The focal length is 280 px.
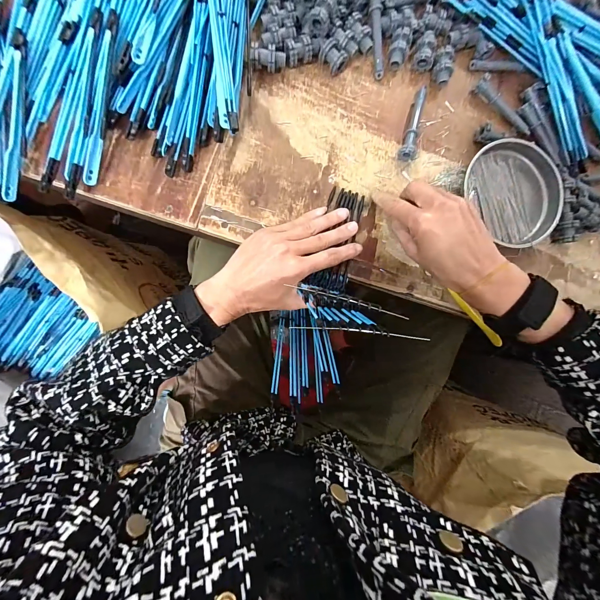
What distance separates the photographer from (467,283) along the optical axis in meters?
0.28

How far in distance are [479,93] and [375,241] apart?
9.41 inches

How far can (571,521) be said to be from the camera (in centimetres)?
25.8

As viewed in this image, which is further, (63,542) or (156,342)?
(156,342)

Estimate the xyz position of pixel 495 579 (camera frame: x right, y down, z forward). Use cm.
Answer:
(12.6, 18.0, 18.2)

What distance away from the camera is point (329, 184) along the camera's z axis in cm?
33.4

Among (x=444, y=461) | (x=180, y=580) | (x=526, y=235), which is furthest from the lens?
(x=444, y=461)

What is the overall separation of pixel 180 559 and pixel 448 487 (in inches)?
17.59

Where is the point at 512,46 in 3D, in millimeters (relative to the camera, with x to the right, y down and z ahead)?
(262, -312, 347)

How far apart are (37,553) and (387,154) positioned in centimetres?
45.1

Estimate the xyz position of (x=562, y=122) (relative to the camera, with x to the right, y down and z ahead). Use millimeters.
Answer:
(333, -225, 356)

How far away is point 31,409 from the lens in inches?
10.29

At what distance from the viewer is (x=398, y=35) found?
1.092ft

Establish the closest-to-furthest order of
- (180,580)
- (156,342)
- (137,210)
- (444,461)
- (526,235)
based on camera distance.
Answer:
(180,580) → (156,342) → (137,210) → (526,235) → (444,461)

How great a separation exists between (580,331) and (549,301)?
3.4 cm

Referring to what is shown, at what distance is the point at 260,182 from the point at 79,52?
20.9 cm

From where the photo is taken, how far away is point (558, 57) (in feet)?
1.11

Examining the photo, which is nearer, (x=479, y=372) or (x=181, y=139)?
(x=181, y=139)

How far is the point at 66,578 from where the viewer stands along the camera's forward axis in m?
0.16

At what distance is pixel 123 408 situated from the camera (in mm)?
267

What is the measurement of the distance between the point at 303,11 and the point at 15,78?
1.005 ft

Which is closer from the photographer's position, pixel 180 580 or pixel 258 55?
pixel 180 580

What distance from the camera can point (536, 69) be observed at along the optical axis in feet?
1.13
